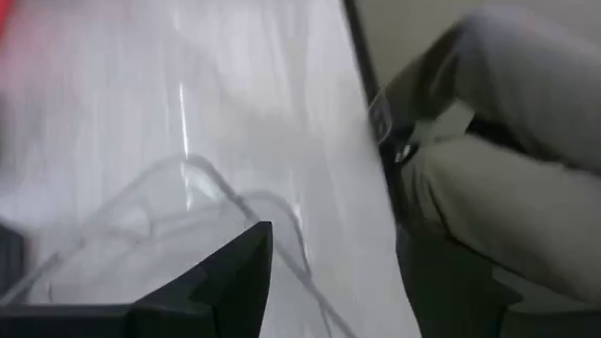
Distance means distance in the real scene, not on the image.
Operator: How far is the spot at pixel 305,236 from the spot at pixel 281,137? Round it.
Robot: about 4 in
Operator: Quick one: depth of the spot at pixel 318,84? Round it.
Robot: about 15 in
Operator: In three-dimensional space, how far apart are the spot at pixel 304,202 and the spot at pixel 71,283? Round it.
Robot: about 9 in
